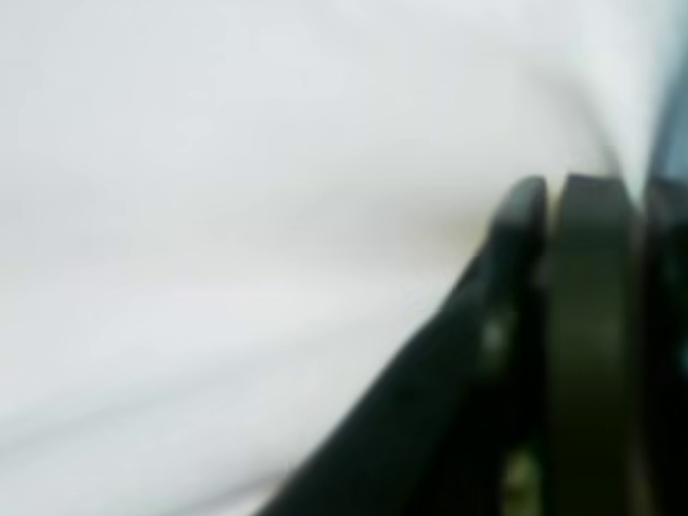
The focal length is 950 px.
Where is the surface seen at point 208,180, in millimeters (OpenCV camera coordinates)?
(-18, -11, 146)

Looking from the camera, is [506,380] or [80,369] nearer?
[506,380]

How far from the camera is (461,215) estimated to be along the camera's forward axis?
129mm

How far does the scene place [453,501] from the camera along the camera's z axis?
2.93 inches

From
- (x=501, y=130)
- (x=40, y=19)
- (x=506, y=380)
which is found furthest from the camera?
(x=40, y=19)

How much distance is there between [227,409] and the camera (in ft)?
0.45

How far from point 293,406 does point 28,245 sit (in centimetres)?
4.8

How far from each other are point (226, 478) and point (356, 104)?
2.12 inches

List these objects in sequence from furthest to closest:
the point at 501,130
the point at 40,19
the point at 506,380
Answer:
the point at 40,19
the point at 501,130
the point at 506,380

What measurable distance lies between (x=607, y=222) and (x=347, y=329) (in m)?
0.05

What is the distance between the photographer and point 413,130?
5.27 inches

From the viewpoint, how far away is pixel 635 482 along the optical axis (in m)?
0.09

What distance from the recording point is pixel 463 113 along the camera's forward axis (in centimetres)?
13.0

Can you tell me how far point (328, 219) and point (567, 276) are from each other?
0.05 meters

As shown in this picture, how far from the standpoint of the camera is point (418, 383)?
0.08 m

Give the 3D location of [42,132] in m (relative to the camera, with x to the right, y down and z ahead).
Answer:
(-0.041, -0.017, 0.156)

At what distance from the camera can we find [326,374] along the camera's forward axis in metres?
0.13

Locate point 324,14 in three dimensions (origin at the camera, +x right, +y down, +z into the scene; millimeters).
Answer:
(-2, -34, 142)

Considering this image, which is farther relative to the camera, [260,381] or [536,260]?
[260,381]

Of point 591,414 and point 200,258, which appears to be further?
point 200,258

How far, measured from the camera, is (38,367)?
152mm

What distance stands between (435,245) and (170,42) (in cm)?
5.0

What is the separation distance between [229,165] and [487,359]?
0.229 ft
